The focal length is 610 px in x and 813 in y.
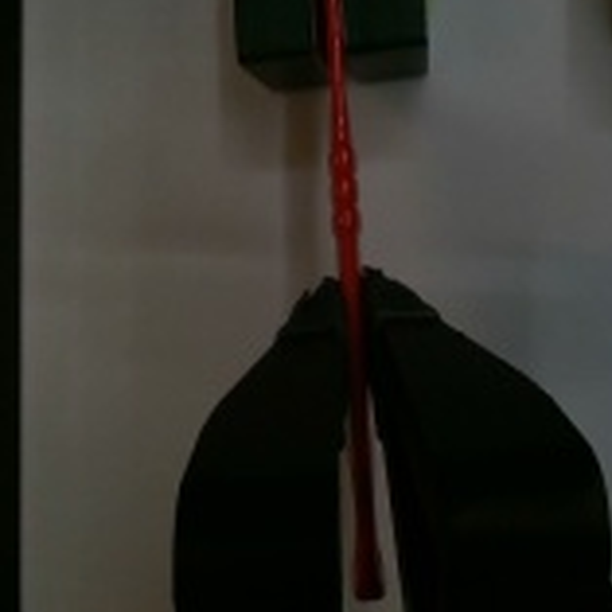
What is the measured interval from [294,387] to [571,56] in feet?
0.397

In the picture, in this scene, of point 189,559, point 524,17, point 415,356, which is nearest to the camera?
point 189,559

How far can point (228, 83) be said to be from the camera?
18.7cm

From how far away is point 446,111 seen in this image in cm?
17.3

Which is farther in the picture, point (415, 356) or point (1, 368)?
point (1, 368)

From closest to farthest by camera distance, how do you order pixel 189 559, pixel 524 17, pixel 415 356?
pixel 189 559 → pixel 415 356 → pixel 524 17

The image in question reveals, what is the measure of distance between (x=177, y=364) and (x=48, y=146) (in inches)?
2.70

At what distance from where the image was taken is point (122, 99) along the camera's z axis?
194 mm

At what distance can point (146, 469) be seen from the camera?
0.203 meters

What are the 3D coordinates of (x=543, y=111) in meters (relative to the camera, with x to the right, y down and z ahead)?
(0.068, -0.041, 0.168)

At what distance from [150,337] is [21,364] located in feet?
0.153

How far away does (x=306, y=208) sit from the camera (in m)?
0.185

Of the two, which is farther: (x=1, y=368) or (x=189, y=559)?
(x=1, y=368)

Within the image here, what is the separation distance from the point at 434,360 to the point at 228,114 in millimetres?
112

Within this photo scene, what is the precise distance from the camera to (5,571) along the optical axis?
0.217m

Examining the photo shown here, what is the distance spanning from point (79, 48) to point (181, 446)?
101 mm

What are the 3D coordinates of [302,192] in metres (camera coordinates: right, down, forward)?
(-0.001, -0.026, 0.185)

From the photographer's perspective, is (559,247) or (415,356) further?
(559,247)

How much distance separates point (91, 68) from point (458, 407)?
157mm

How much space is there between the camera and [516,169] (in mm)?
170

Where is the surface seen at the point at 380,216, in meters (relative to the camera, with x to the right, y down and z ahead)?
(0.022, -0.020, 0.180)

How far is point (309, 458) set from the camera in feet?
0.261

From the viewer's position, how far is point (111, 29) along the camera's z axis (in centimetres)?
19.3
